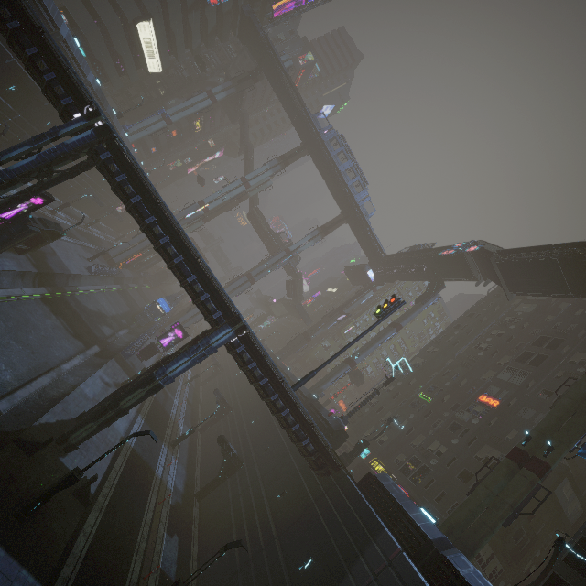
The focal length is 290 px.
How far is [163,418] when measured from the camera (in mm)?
30562

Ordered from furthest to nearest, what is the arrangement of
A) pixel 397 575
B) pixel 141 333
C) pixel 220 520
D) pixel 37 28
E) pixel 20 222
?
pixel 141 333
pixel 220 520
pixel 20 222
pixel 37 28
pixel 397 575

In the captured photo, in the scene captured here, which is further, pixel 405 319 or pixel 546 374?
pixel 405 319

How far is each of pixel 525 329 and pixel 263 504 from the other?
38.0 metres

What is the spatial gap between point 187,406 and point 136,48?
181 ft

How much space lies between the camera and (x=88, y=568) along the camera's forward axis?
43.6ft

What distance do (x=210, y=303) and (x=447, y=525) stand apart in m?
20.1

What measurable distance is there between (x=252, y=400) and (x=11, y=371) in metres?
25.7

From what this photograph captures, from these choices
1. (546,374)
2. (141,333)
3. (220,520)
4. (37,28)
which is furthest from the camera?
(141,333)

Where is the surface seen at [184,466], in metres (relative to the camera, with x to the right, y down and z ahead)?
(-10.41, 16.65, 28.11)

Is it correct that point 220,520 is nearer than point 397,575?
No

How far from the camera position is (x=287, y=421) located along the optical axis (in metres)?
20.0

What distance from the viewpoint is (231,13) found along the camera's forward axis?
4869cm

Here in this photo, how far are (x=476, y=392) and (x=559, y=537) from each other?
18.7 m

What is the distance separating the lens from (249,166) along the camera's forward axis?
6650cm

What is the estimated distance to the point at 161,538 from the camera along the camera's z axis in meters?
18.9

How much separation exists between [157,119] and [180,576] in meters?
59.1

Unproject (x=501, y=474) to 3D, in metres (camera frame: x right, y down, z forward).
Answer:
(13.49, 11.77, 18.97)

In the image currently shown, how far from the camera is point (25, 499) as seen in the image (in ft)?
41.6

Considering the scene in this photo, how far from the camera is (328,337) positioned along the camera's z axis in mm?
72812

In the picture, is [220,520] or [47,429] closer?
[47,429]

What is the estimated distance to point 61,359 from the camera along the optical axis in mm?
23234

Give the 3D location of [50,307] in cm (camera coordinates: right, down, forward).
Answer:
(-2201, 129, 2662)
